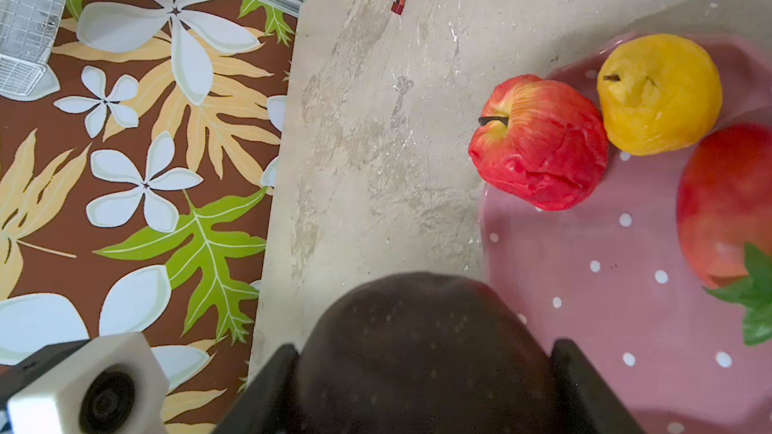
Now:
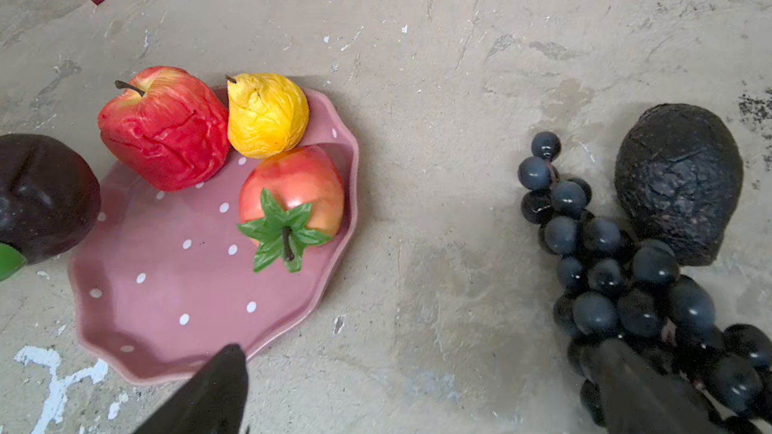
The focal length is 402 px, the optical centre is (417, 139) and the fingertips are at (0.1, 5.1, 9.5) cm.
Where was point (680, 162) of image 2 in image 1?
out of view
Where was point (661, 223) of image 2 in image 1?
out of view
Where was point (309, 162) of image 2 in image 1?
out of view
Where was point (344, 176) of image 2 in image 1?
out of view
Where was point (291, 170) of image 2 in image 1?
[768, 197]
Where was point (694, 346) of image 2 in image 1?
out of view
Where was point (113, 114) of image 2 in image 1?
[487, 153]
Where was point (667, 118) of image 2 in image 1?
out of view
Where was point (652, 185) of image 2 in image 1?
out of view
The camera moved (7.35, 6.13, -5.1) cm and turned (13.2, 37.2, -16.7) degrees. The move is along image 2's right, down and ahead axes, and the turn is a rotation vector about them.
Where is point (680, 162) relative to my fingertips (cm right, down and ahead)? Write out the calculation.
In image 1: out of view, so can't triangulate
Depth ≈ 19.8 cm
Right of the camera = (x - centre x) · depth / focal length = (680 - 417) · 19.8 / 402 = 13.0 cm
Down from the camera = (y - centre y) · depth / focal length = (162 - 139) · 19.8 / 402 = 1.1 cm
From the fingertips = (right, down, depth) - fingertips = (13.0, 1.1, 19.8) - (0.1, 5.1, 9.5) = (12.9, -4.0, 10.3) cm
Is that point where the fingertips would close? no
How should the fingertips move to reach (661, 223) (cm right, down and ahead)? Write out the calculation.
In image 1: out of view, so can't triangulate
Depth ≈ 20.2 cm
Right of the camera ≈ 12.3 cm
Down from the camera ≈ 4.0 cm
From the fingertips = (right, down, depth) - fingertips = (12.3, 4.0, 20.2) - (0.1, 5.1, 9.5) = (12.2, -1.1, 10.7) cm
Is that point where the fingertips would close? no
